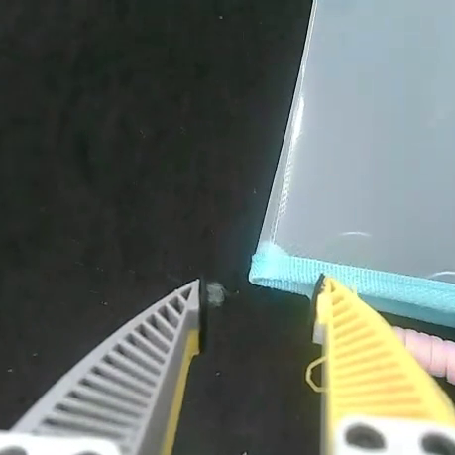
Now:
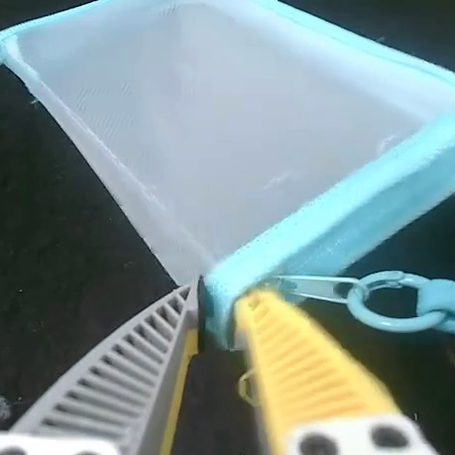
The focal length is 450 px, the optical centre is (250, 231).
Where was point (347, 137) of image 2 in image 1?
out of view
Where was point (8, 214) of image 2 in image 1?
[243, 108]
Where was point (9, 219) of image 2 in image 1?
[243, 113]
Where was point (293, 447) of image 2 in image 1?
on the gripper
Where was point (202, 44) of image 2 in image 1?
out of view
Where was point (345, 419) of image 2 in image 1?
on the gripper
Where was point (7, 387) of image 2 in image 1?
[222, 274]
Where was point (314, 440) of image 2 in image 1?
on the gripper
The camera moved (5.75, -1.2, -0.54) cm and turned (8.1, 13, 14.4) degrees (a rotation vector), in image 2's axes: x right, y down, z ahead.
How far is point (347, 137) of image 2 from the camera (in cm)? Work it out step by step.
Same point in image 1: out of view, so can't triangulate
Estimated depth ~ 21.7 cm
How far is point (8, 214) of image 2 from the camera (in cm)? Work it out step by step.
Same point in image 1: (243, 108)
Lens distortion: small
With the camera's turn undone = (243, 108) rotated by (-8.1, -13, -14.4) degrees = (118, 189)
Shift in x = 118 - 8 = 110 px
Pixels from centre = 118 - 250 = -132 px
Depth = (focal length * move right - pixels from centre * move ahead) / shift = (450 * 5.75 - (-132) * (-0.54)) / 110 = (2587.5 - 71.28) / 110 = 2516.22 / 110 = 22.9 cm
